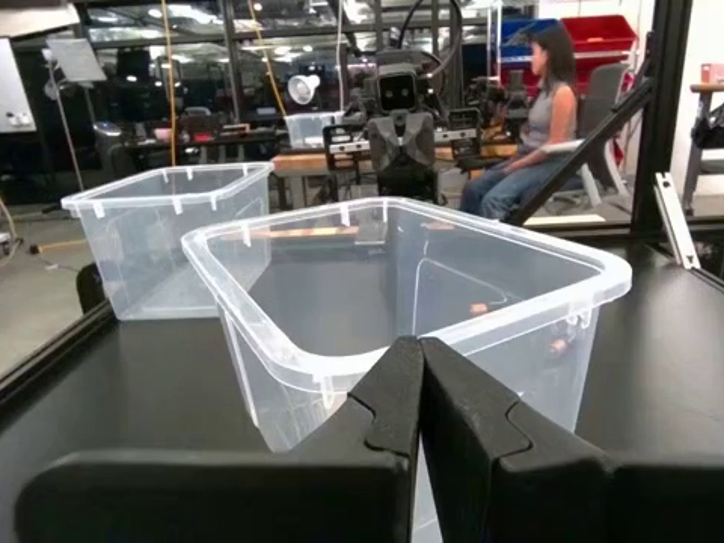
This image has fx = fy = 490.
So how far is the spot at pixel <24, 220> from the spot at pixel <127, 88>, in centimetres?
Just about 186.8 cm.
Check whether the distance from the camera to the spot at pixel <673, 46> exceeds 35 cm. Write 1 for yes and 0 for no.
1
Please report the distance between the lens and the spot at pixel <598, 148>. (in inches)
I'd estimate 29.5 in.
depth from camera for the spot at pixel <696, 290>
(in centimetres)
61.1 cm, roughly.
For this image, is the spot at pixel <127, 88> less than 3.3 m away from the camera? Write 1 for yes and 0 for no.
0
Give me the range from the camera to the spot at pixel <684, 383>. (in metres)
Estimated at 0.421 m.
